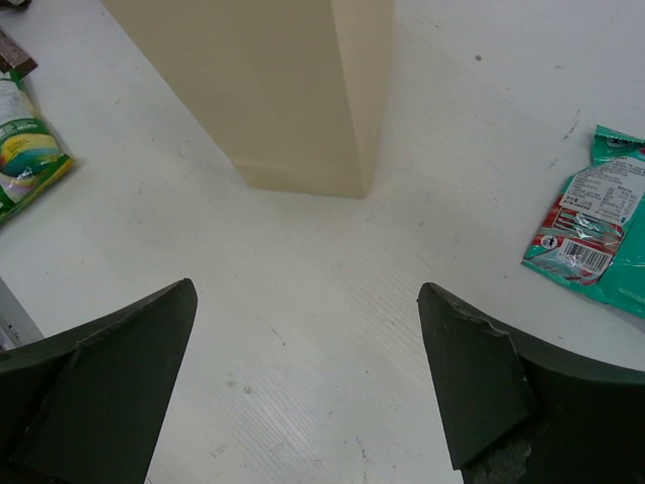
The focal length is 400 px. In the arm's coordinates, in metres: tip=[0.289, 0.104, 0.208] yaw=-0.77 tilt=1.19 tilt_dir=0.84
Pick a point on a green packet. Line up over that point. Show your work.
Green packet: pixel (588, 246)
Spot straight below the gripper: (337, 336)
Offset right in the picture ≈ 0.201 m
Offset up in the picture ≈ 0.067 m
Picture right, in the arm's axes = (cos(yaw), sin(yaw)) = (cos(-0.77), sin(-0.77)) = (0.718, -0.696)
Picture up, in the arm's axes = (-sin(yaw), cos(yaw)) = (0.696, 0.718)
Move = offset right × picture right + offset up × picture up = 0.201 × (0.718, -0.696) + 0.067 × (0.696, 0.718) = (0.191, -0.092) m
New position = tip + move = (0.289, 0.104) + (0.191, -0.092) = (0.480, 0.012) m
Length of the move = √(0.191² + (-0.092)²) = 0.212 m
Lined up before the move (within 0.02 m)? 0.212 ≥ 0.02, so no
